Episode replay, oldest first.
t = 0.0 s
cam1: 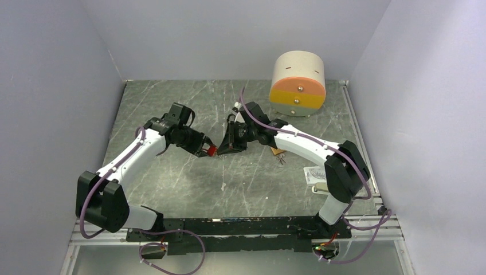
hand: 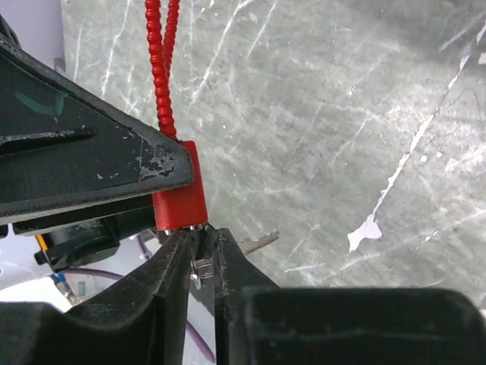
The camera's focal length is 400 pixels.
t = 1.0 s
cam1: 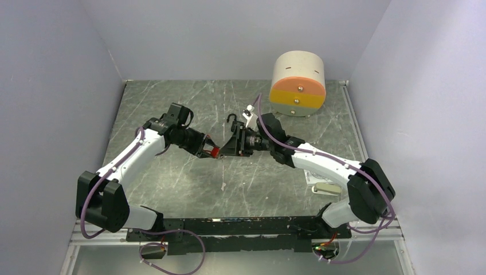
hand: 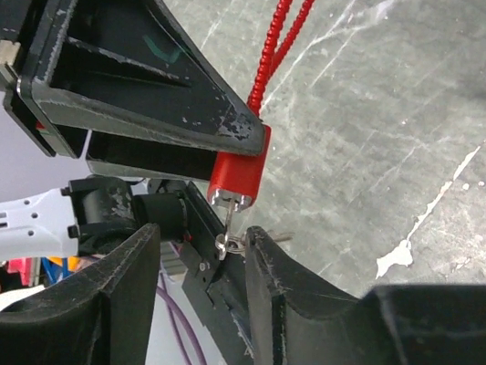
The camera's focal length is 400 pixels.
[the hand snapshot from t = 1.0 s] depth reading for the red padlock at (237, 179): 0.153 meters
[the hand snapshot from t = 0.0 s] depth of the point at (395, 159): 0.245 meters
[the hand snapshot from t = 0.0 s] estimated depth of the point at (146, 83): 0.429 meters
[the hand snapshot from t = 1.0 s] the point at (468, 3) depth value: 0.247 meters
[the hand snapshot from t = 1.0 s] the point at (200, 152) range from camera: 0.181 meters
